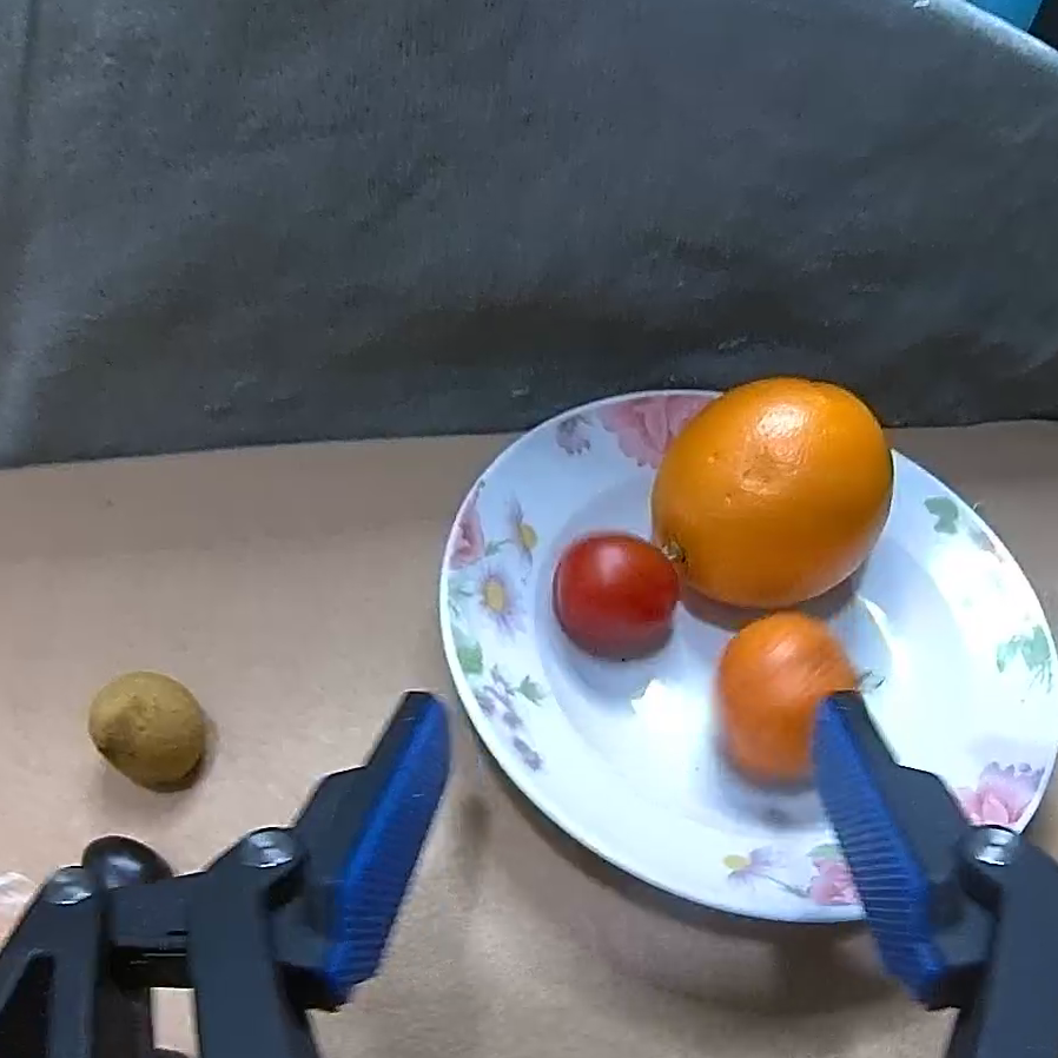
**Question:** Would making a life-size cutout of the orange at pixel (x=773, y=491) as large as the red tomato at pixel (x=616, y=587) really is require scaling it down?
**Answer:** Yes.

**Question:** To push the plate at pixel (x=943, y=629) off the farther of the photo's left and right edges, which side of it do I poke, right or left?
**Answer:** Right.

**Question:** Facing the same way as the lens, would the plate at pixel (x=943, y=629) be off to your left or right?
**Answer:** Right.

